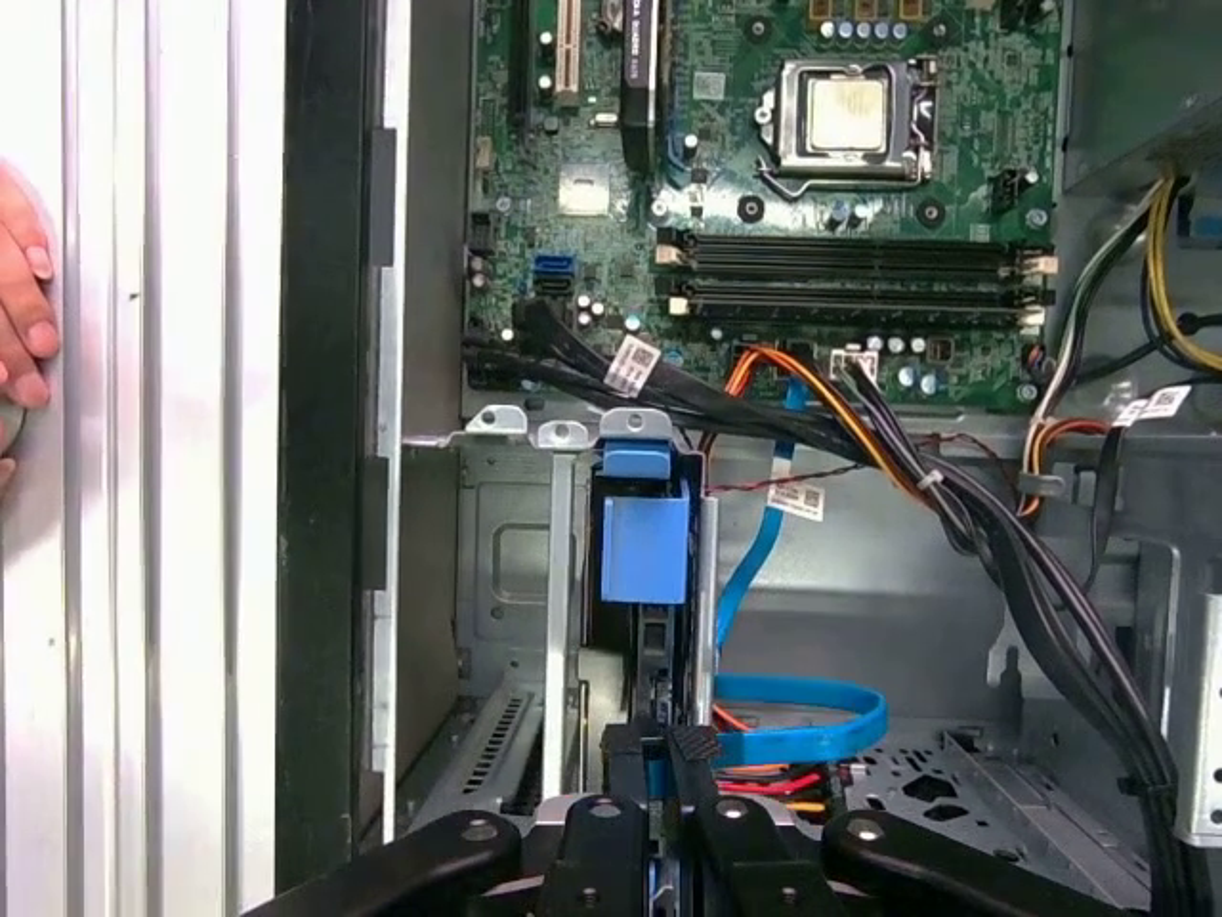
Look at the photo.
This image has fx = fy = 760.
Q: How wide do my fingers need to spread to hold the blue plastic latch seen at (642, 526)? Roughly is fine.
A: 2 centimeters
